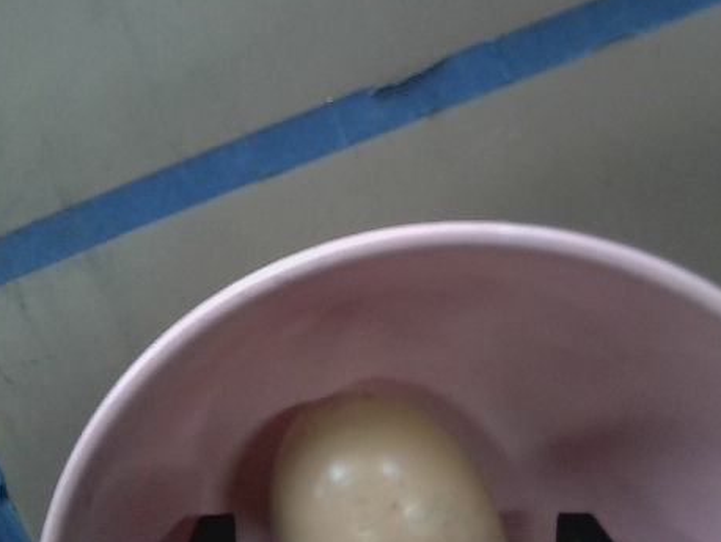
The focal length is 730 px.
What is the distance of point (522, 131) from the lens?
0.495 feet

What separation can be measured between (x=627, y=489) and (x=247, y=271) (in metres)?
0.091

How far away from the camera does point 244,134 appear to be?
155mm

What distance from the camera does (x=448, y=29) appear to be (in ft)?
0.492

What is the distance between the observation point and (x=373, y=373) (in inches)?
5.96

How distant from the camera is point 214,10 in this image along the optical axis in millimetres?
153

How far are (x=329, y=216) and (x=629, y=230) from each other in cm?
6.2

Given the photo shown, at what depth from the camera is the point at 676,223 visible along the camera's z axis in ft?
0.498

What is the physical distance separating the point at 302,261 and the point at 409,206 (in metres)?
0.054

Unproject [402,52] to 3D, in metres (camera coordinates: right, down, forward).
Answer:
(0.009, -0.045, 0.151)

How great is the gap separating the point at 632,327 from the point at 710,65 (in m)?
0.062

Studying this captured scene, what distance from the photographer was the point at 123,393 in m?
0.107

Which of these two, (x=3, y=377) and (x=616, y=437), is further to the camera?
(x=3, y=377)

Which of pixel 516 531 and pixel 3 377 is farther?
pixel 3 377

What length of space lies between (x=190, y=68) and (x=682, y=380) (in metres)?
0.114

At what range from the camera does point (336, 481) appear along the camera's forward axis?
0.128m

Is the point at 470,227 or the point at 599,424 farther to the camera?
the point at 599,424

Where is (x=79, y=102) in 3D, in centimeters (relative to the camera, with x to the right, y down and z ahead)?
(-6.1, -3.7, 15.7)

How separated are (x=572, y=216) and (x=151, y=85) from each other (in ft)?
0.306

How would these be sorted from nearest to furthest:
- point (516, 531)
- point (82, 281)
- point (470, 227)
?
point (470, 227) < point (516, 531) < point (82, 281)

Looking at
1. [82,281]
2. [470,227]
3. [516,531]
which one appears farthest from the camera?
[82,281]

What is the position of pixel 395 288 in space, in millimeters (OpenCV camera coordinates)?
(6, 3, 132)

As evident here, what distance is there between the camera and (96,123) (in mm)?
158
